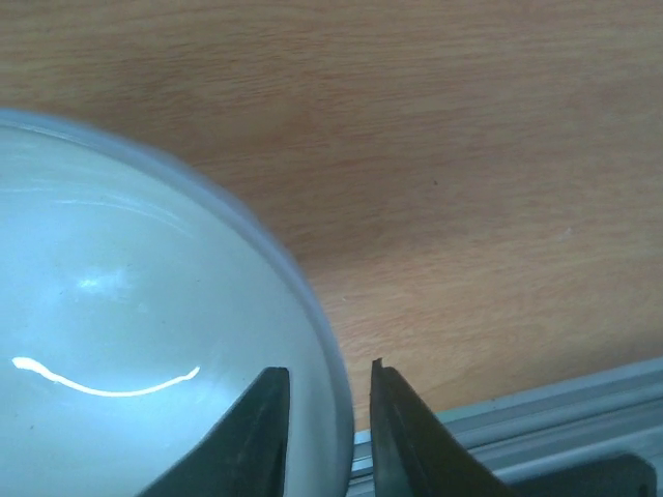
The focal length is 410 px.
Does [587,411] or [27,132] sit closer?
[27,132]

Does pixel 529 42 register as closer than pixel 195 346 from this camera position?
No

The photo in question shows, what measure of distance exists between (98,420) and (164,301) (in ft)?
0.157

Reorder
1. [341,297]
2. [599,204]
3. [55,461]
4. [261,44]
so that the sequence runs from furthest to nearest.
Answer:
[599,204] → [341,297] → [261,44] → [55,461]

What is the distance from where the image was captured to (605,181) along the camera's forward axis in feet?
0.656

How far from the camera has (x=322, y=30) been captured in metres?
0.164

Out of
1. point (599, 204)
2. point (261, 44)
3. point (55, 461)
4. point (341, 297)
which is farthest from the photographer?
point (599, 204)

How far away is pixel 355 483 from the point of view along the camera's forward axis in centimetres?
19.5

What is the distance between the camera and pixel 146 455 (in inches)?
5.65

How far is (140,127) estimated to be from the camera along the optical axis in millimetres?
156

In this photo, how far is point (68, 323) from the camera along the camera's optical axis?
0.442 ft

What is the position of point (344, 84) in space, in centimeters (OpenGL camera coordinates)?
(0.7, 6.7, -16.9)

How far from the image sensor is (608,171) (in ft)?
0.655

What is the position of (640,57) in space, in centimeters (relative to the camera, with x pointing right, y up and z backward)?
(15.1, 9.1, -19.5)

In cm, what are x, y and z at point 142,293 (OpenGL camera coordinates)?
(-6.4, -1.6, -13.8)

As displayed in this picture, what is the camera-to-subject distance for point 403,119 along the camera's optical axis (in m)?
0.176

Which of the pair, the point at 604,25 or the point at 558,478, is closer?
the point at 604,25

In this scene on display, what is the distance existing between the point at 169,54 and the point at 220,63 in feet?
0.062

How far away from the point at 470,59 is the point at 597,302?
0.139 m

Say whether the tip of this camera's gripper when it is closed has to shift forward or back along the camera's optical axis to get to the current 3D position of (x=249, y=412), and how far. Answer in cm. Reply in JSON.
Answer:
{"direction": "back", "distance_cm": 2.8}

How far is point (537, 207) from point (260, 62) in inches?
5.60

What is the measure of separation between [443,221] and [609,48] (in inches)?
4.54

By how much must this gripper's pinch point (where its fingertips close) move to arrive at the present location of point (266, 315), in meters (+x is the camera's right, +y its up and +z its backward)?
(-0.023, 0.009, -0.052)

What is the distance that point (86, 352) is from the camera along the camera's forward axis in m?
0.138

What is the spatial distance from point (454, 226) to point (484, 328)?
5.3 centimetres

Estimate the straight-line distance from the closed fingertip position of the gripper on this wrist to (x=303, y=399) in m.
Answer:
0.058

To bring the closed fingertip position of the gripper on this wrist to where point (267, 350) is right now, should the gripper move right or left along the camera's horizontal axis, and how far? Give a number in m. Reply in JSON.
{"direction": "left", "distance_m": 0.023}
